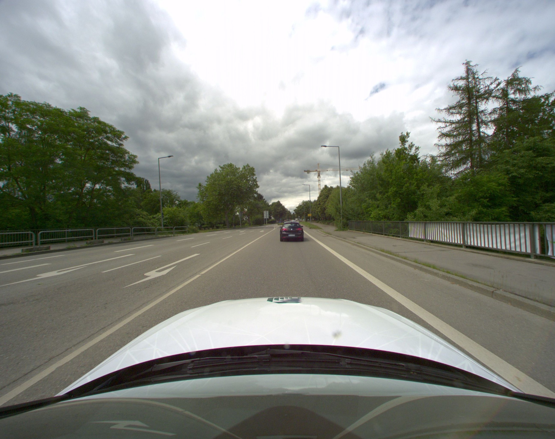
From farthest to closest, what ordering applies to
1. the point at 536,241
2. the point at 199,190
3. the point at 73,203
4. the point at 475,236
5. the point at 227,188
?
the point at 199,190
the point at 227,188
the point at 73,203
the point at 475,236
the point at 536,241

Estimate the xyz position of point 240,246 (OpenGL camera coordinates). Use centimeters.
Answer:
(-251, -170, -1265)

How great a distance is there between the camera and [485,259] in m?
6.29

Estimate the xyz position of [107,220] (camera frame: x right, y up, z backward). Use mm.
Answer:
(-17744, -236, -21230)

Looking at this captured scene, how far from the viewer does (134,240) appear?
55.9 feet

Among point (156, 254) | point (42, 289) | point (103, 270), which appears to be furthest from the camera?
point (156, 254)

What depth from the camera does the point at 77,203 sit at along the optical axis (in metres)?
18.4

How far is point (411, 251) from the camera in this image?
8.27m

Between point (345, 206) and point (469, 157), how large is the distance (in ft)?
35.7

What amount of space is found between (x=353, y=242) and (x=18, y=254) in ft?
54.9

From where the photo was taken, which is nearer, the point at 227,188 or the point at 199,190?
the point at 227,188

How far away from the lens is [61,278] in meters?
5.95

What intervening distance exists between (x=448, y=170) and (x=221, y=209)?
3943 centimetres

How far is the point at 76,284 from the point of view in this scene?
17.6ft

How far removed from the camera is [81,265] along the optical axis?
7.58 m

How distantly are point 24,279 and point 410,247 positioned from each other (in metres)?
13.4

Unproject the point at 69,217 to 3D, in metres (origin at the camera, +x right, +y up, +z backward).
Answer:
(-18.33, 0.05, -17.93)

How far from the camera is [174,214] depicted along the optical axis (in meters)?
32.8

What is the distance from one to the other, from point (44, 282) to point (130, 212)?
1859cm

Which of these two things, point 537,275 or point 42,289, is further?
point 42,289

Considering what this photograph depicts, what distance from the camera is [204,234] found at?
26.3 meters

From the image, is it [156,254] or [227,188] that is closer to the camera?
[156,254]

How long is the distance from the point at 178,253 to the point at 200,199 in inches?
1419
